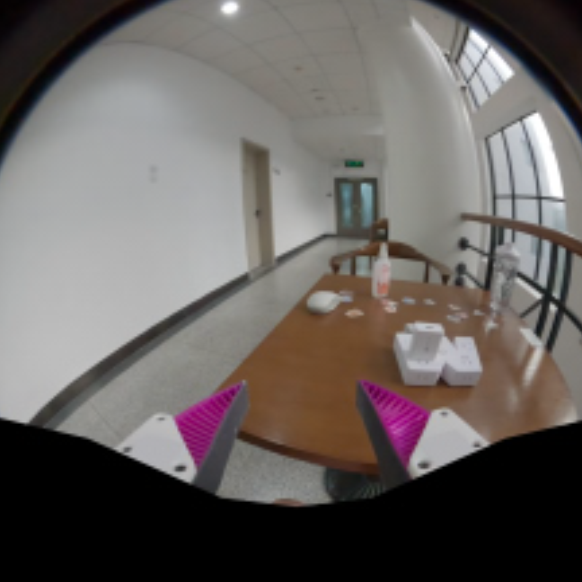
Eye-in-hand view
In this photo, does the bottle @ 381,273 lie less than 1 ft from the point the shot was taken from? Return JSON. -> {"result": false}
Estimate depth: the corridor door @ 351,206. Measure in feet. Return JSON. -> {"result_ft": 22.4}
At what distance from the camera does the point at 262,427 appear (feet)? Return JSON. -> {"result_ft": 0.8}
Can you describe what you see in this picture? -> I see a brown wooden table with white boxes, bottles and small scattered pieces on it, in a white-walled corridor with doors and tall windows, with two pink and grey gripper fingers in front.
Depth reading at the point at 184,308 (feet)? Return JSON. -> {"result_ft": 7.3}
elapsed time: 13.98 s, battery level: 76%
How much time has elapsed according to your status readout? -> The elapsed time is 13.98 s.
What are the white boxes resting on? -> The white boxes are resting on the brown table.
